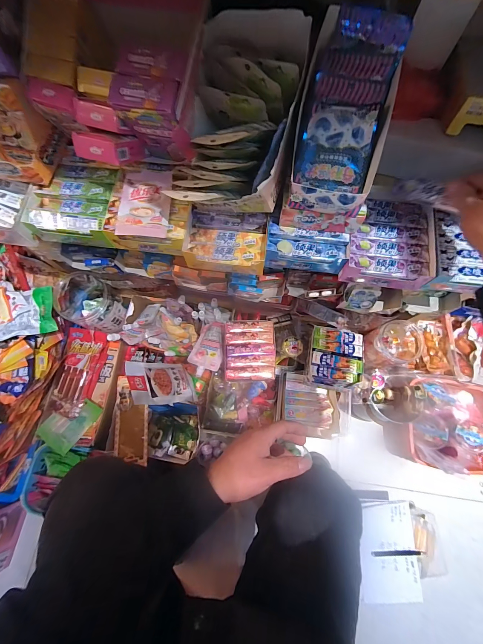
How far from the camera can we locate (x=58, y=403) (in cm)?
70.9

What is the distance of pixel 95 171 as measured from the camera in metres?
0.472

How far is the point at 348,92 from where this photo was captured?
370 mm

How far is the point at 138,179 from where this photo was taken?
0.476 metres

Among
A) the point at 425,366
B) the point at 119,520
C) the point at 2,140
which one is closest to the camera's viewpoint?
the point at 119,520

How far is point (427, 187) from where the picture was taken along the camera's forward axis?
1.305 feet

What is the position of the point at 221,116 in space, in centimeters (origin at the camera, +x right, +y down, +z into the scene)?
(-2.9, -29.9, 40.4)

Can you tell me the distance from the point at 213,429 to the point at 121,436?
24.3 centimetres

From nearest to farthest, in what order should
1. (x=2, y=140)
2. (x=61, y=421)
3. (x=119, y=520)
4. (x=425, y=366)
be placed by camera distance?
(x=119, y=520) < (x=2, y=140) < (x=61, y=421) < (x=425, y=366)

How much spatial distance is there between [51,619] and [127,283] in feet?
2.097

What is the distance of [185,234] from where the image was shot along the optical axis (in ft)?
1.467

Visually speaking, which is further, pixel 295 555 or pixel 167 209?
pixel 167 209

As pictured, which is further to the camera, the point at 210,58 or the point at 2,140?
the point at 2,140

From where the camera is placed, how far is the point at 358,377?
0.682m

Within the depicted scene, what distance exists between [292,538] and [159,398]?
45.8cm

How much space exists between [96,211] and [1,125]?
15.9 centimetres

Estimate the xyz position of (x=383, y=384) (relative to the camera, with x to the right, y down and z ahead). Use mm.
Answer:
(432, 190, 846)

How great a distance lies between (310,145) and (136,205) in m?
0.274

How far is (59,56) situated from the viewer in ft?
1.223

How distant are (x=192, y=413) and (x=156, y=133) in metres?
0.634

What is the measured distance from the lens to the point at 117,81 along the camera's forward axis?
1.132 ft

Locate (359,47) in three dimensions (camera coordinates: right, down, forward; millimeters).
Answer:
(152, -353, 358)

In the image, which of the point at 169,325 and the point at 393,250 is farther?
the point at 169,325
